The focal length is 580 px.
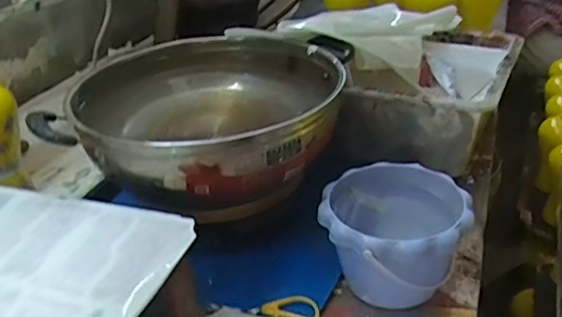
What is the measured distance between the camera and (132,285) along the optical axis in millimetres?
494

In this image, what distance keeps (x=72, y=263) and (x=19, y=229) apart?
90mm

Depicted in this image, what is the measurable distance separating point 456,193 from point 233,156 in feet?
0.802

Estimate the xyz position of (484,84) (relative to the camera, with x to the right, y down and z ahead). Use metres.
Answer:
(0.289, -0.105, 0.820)

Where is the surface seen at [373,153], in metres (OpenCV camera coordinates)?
(0.144, -0.007, 0.892)

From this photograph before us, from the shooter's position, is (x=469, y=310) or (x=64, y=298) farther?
(x=469, y=310)

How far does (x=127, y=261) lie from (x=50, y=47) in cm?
85.3

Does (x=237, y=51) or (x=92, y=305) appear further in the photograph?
(x=237, y=51)

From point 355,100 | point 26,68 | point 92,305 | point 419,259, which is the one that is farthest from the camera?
point 26,68

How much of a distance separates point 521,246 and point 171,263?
1.059 meters

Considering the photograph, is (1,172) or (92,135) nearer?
(92,135)

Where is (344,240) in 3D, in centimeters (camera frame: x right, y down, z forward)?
(6.3, 8.1, 57.5)

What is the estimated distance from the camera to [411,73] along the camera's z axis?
2.667 feet

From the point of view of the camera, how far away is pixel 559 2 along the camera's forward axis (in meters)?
1.752

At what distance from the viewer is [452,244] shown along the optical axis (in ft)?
1.864

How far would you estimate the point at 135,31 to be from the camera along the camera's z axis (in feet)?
4.839

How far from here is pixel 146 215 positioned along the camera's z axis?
588mm

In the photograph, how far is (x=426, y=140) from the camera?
0.821 m

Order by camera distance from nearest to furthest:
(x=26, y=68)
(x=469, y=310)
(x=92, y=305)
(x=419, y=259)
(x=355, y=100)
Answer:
(x=92, y=305)
(x=419, y=259)
(x=469, y=310)
(x=355, y=100)
(x=26, y=68)

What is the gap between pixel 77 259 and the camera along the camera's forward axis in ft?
1.750

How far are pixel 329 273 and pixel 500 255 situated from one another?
0.836 meters

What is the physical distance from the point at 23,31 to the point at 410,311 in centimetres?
93.1

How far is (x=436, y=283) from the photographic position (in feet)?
1.982
